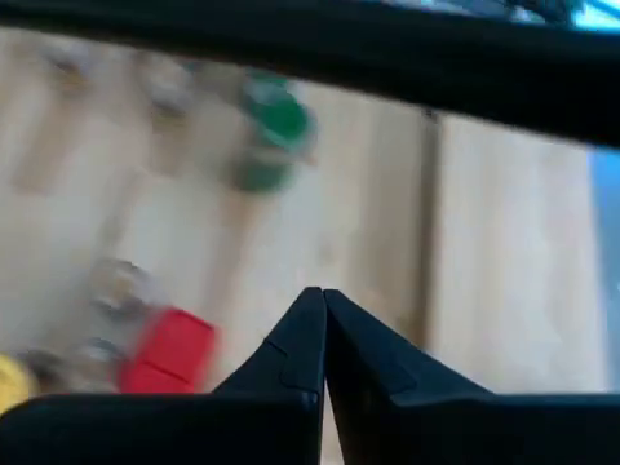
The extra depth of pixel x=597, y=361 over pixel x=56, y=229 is 8.4 cm.
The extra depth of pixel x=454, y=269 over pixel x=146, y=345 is 13.8 cm.
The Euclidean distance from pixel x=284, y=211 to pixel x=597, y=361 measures 34.0 cm.
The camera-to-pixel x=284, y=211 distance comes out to 41.0 cm.
